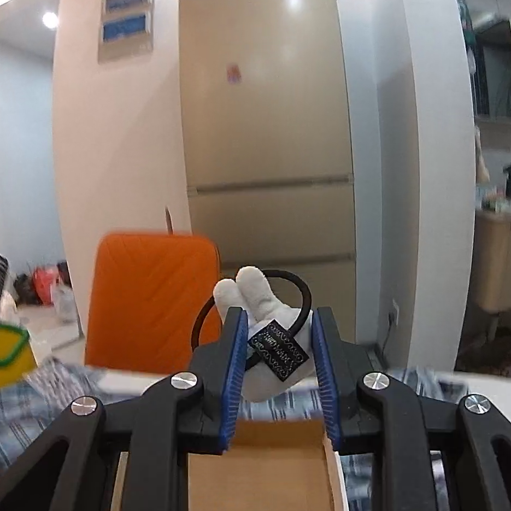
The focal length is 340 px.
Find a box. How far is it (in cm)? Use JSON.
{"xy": [257, 490], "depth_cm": 25.5}
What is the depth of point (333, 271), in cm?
106.1
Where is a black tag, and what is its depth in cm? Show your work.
Location: (265, 330)
Endpoints: (264, 362), (291, 337)
Size in pixels = √((291 - 264)² + (362 - 337)²) = 37 px
True size ≈ 1.3 cm
Depth = focal length × true size / size in pixels = 340 × 1.3 / 37 = 11.9 cm
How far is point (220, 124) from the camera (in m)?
0.973
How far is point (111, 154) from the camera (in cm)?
148.9
